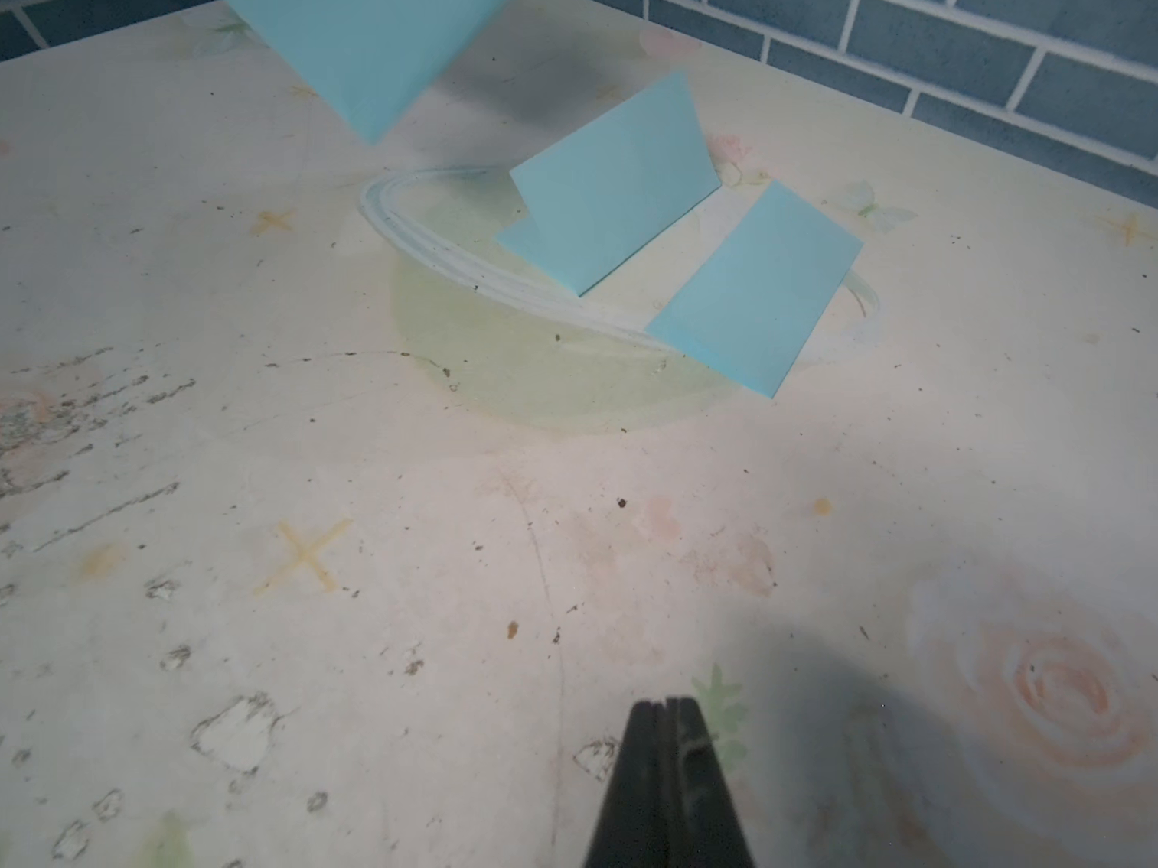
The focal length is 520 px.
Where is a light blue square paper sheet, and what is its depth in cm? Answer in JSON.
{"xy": [607, 187], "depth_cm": 25.5}
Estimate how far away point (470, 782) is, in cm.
14.1
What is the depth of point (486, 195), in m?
0.289
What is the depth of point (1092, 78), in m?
0.321
